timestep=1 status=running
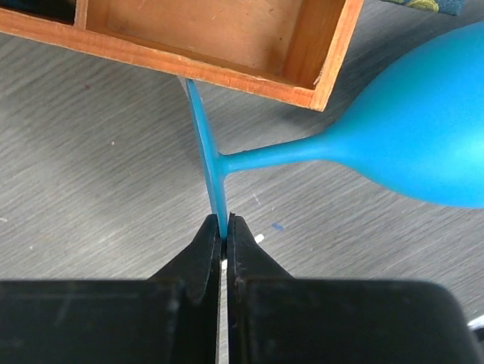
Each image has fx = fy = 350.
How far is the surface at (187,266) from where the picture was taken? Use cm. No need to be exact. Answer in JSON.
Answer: {"result_cm": 9}
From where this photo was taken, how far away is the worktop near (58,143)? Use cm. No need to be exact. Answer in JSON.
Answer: {"result_cm": 16}
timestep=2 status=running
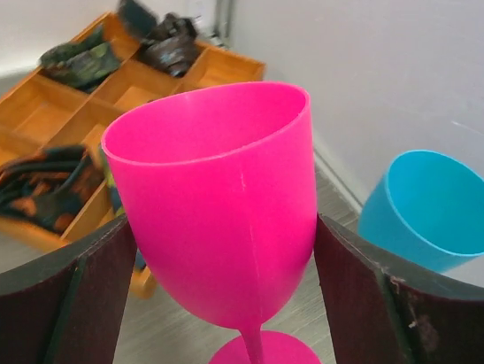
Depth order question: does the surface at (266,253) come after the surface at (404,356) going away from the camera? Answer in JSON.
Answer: {"result": true}
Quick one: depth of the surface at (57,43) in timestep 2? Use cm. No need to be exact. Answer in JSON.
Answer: {"result_cm": 52}
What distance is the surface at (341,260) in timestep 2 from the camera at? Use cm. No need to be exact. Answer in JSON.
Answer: {"result_cm": 11}
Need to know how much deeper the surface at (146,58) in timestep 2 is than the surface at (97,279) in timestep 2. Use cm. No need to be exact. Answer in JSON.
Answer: {"result_cm": 34}
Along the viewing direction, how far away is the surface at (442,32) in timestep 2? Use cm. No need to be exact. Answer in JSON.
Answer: {"result_cm": 33}
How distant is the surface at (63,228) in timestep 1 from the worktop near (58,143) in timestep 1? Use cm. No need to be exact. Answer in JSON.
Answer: {"result_cm": 5}
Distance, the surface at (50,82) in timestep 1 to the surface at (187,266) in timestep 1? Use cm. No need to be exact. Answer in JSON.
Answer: {"result_cm": 12}
